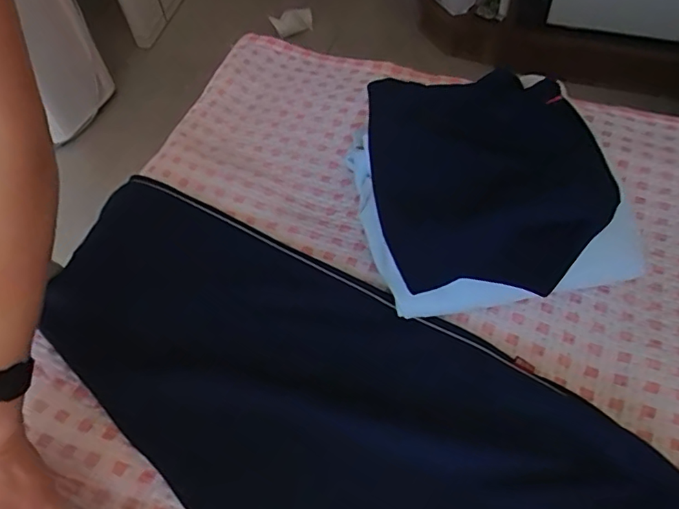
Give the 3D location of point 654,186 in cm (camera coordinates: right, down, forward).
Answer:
(37.9, -8.2, 63.0)

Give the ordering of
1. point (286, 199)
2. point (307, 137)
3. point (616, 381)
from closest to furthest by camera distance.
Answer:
point (616, 381), point (286, 199), point (307, 137)

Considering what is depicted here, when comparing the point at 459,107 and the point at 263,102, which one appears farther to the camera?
the point at 263,102

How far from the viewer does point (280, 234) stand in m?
0.600

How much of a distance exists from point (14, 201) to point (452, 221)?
36.3 cm

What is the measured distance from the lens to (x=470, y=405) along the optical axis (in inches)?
17.92

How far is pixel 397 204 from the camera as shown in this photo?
53.1 centimetres

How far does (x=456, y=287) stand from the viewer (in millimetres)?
498

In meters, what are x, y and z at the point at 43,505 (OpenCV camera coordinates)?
(-0.214, 0.182, 0.389)

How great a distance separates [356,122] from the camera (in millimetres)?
702

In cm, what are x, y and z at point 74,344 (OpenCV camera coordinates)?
(-25.1, 8.5, 51.0)

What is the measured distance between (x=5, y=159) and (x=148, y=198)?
1.080ft

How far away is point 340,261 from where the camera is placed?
1.899ft

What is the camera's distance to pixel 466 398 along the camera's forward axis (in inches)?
18.04

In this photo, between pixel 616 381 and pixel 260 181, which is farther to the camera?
pixel 260 181

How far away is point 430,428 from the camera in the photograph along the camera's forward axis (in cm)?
45.4

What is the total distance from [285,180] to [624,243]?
15.34 inches

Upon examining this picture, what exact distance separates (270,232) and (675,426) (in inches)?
17.33

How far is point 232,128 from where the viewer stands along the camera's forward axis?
73.0cm

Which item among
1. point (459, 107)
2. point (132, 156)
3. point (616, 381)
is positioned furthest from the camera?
point (132, 156)

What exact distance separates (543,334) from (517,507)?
177 millimetres

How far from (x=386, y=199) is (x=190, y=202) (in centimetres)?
23.9

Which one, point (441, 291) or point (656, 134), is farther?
point (656, 134)
